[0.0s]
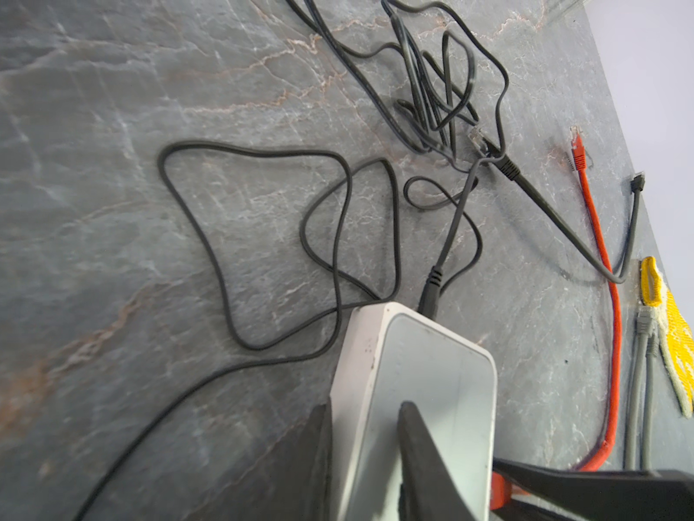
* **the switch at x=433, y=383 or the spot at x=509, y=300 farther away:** The spot at x=509, y=300.
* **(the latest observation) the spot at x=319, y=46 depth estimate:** 14 centimeters.
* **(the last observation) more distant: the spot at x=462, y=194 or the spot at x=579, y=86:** The spot at x=579, y=86.
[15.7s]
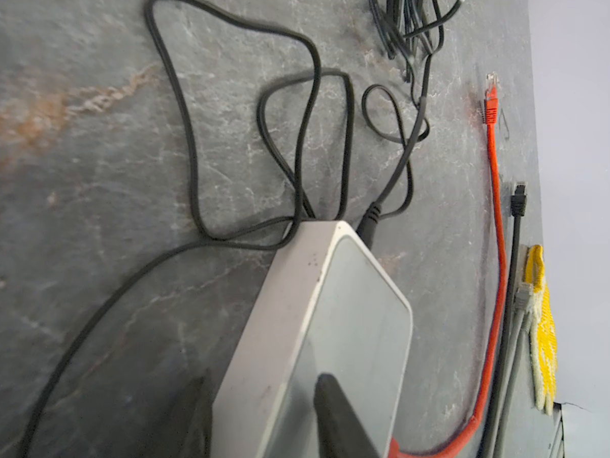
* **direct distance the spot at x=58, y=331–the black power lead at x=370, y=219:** 13 centimeters.
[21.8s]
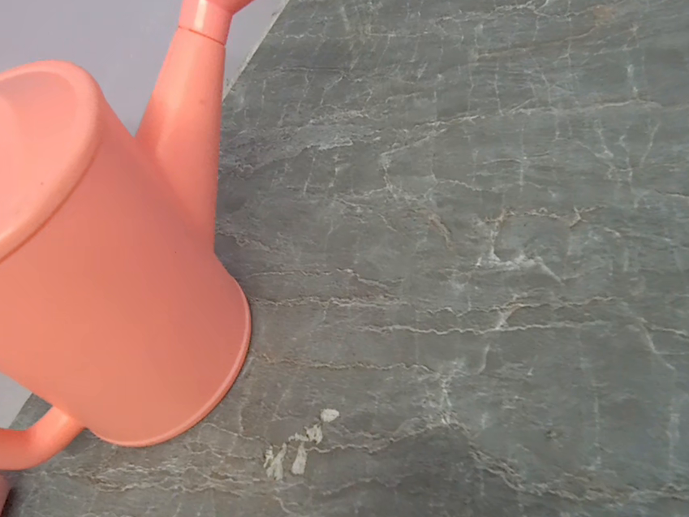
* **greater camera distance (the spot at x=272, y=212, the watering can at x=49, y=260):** The spot at x=272, y=212.
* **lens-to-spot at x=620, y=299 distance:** 22 centimeters.
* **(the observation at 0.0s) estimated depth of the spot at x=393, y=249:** 14 centimeters.
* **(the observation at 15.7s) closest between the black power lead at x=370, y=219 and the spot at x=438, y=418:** The black power lead at x=370, y=219.
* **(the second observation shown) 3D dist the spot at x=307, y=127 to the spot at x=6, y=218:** 10 centimeters.
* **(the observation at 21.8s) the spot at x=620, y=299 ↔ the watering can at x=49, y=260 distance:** 21 centimeters.
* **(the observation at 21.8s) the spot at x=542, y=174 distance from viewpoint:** 27 centimeters.
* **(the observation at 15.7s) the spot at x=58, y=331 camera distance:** 7 centimeters.
